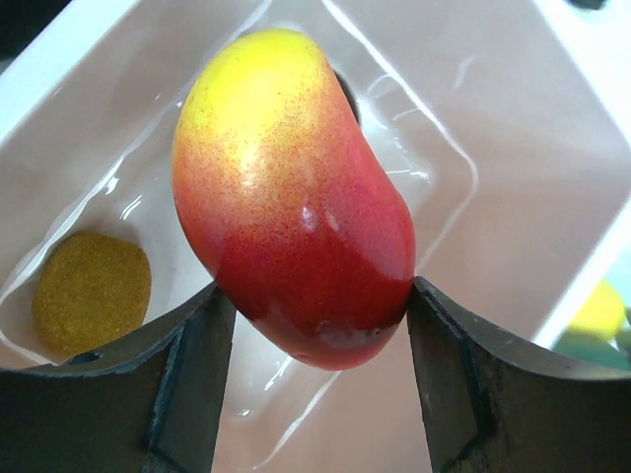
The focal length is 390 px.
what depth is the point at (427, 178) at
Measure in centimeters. 30.5 centimeters
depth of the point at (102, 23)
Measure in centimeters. 12.1 centimeters
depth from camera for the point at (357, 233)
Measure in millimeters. 106 millimeters
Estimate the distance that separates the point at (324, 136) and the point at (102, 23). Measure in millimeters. 85 millimeters
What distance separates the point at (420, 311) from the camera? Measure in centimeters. 12.4 centimeters
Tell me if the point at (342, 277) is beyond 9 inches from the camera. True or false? false
